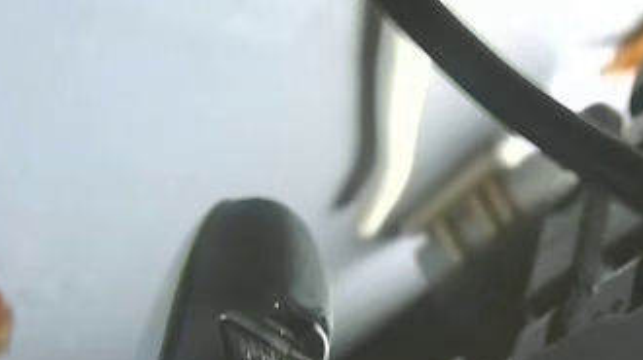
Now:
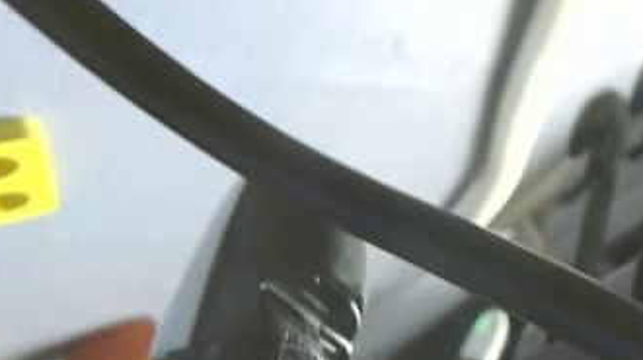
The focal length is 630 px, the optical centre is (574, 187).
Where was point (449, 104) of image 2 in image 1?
[320, 68]
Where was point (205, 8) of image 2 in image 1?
out of view
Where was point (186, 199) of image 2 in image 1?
[13, 144]
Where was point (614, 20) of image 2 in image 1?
out of view
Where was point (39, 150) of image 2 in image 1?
out of view
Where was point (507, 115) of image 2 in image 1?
[391, 89]
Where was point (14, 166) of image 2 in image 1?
out of view
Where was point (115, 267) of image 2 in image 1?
out of view
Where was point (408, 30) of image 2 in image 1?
out of view
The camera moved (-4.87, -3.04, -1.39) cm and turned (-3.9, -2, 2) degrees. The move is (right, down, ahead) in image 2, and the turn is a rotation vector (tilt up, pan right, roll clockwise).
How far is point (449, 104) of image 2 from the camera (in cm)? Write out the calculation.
Match in image 1: (320, 68)
Lens distortion: small
With the camera's turn undone = (320, 68) rotated by (3.9, 2, -2) degrees = (337, 34)
Disparity in x = 337 - 449 = -112 px
Pixels from centre = 337 - 574 = -237 px
Depth = (focal length * move right - pixels from centre * move ahead) / disparity = (630 * (-4.87) - (-237) * (-1.39)) / (-112) = (-3068.1 - 329.43) / (-112) = -3397.53 / (-112) = 30.3 cm
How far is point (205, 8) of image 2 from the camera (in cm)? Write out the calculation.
Match in image 1: out of view, so can't triangulate
Estimated depth ~ 17.4 cm
